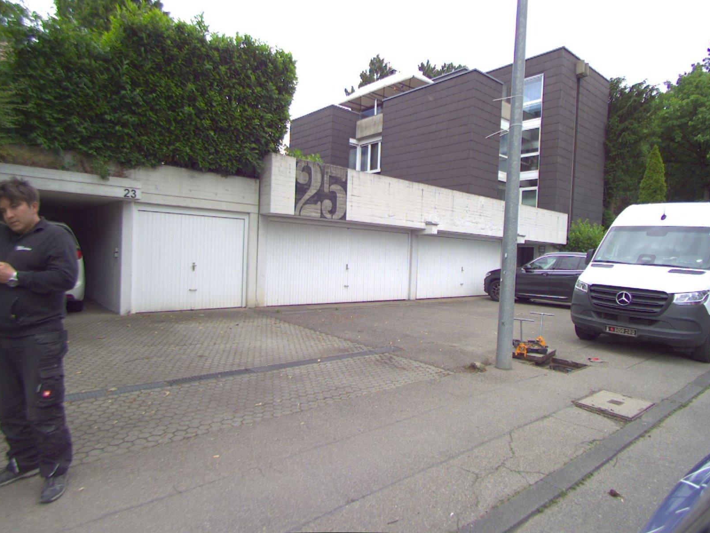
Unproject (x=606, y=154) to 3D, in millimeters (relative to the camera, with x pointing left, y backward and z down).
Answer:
(-13190, -23495, -5640)

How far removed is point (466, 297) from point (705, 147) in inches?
1121

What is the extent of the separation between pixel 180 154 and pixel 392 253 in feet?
22.2

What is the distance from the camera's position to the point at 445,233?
15.1m

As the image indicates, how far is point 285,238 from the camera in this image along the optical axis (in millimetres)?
10912

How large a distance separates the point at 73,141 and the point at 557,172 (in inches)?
747

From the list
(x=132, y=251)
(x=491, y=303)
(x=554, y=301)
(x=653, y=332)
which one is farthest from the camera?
(x=554, y=301)

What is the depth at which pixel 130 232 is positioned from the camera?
27.7 feet

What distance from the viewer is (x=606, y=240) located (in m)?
8.54

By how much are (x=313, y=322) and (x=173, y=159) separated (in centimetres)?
439

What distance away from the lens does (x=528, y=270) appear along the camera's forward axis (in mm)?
14090

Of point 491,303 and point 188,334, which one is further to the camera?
point 491,303

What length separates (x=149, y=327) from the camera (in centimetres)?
726

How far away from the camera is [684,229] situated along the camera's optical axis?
769 centimetres

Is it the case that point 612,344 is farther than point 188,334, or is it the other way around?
point 612,344

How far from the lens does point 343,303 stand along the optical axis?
11.8 m

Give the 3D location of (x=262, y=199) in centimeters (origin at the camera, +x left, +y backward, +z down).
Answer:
(217, -1018, -149)

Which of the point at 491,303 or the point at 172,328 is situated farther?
the point at 491,303

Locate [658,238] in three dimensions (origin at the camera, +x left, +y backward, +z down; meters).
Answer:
(-5.91, -8.81, -0.53)

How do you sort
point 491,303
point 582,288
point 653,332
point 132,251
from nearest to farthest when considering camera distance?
point 653,332 → point 582,288 → point 132,251 → point 491,303

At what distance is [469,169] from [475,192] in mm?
4064

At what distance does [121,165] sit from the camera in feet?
27.0

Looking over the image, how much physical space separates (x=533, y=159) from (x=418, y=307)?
13156 mm
